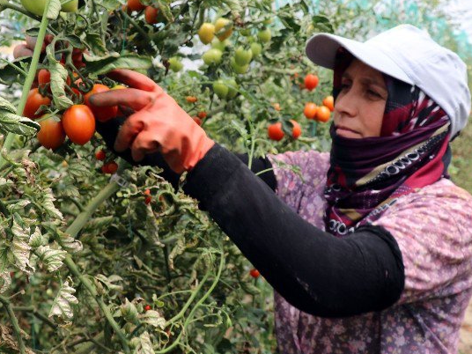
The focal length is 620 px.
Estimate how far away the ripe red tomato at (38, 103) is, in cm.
100.5
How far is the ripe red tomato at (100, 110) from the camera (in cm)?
107.5
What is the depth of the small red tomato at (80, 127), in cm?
94.8
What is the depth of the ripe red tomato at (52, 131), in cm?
100.1
